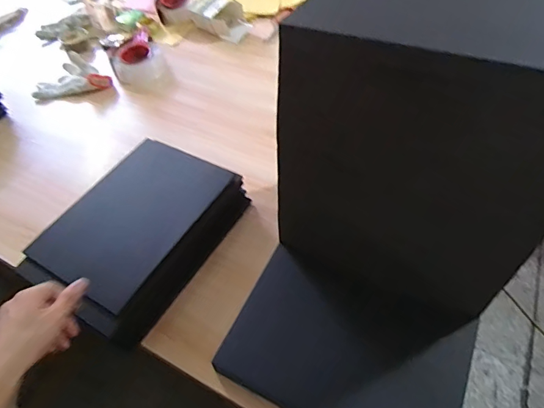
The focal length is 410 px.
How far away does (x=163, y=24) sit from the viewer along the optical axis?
118.5cm

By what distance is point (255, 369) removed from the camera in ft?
1.771

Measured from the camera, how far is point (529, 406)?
1250mm

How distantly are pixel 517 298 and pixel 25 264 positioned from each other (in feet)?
5.009

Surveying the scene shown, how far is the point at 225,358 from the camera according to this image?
0.544m

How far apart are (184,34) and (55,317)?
940 millimetres

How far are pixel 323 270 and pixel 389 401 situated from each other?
0.178m

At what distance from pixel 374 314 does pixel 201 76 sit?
750mm

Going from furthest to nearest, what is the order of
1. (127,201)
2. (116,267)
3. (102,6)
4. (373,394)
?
1. (102,6)
2. (127,201)
3. (116,267)
4. (373,394)

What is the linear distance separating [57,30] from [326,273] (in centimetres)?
110.7

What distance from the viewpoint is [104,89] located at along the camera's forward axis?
99.3cm

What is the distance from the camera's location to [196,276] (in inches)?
26.07

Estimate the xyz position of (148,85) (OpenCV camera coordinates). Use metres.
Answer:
(-0.311, -0.299, 1.015)

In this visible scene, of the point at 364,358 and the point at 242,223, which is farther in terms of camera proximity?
the point at 242,223

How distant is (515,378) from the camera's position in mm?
1295

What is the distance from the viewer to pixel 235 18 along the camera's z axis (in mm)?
1100

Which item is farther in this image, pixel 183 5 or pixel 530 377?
pixel 530 377

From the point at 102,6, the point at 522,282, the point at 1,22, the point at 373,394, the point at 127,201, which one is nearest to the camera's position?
the point at 373,394

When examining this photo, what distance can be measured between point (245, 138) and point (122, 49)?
0.453 meters

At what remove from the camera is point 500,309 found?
4.763 ft

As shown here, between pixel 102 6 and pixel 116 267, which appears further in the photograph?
pixel 102 6

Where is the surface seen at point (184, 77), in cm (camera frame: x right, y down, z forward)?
(-22.2, -32.0, 102.6)

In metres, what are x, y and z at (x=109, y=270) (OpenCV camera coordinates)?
(-0.245, 0.101, 0.605)
